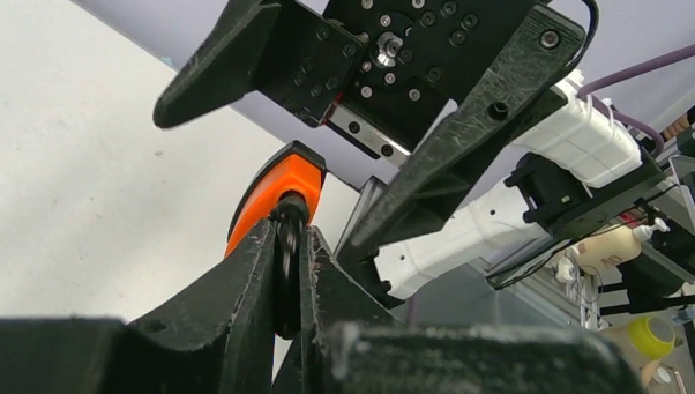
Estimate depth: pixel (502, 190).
About 57.2 centimeters
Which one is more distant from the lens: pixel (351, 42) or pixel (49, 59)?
Pixel (49, 59)
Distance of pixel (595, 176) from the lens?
About 47.9 centimeters
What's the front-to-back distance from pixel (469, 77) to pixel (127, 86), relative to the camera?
About 58.4 centimeters
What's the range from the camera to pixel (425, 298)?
About 86.1 centimeters
